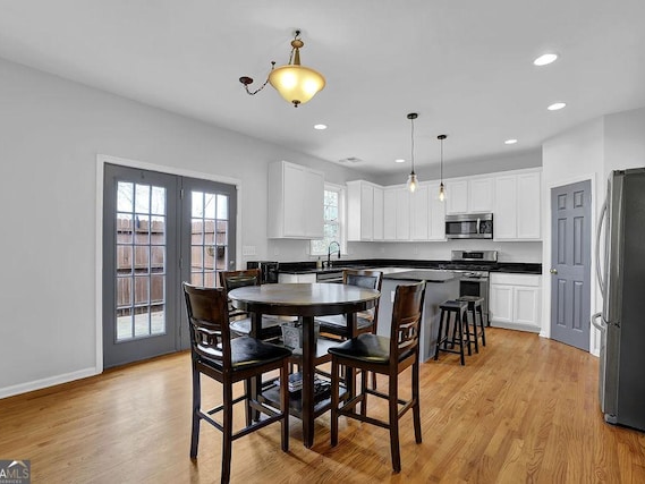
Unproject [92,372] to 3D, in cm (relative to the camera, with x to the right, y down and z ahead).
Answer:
(-217, 123, 340)

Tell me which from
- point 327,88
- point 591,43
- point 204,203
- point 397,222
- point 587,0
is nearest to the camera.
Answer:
point 587,0

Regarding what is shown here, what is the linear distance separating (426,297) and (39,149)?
3.89 metres

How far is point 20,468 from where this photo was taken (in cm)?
199

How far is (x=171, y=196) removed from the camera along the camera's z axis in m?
4.00

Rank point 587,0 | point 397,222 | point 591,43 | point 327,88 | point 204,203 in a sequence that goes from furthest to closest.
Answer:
point 397,222, point 204,203, point 327,88, point 591,43, point 587,0

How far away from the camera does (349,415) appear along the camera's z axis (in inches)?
83.9

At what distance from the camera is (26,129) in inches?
119

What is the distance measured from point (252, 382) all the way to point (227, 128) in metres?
3.25

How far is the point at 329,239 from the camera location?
6.41m

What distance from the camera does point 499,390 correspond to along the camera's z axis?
10.3 feet

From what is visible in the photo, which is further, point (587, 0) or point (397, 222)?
point (397, 222)

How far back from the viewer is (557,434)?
7.85 ft

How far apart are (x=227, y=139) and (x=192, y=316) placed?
3102mm

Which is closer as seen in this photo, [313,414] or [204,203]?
[313,414]

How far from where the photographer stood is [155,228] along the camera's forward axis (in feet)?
12.8

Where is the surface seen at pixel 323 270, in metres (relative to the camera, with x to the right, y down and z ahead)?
(0.02, 0.43, 5.44)

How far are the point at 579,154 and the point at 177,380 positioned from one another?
515 cm

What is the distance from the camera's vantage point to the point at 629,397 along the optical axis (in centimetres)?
243

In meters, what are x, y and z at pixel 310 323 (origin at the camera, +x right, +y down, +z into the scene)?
(-0.08, 0.50, 2.21)

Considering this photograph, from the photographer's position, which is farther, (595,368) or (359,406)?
(595,368)

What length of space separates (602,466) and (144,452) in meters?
2.65

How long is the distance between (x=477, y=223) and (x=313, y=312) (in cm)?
463
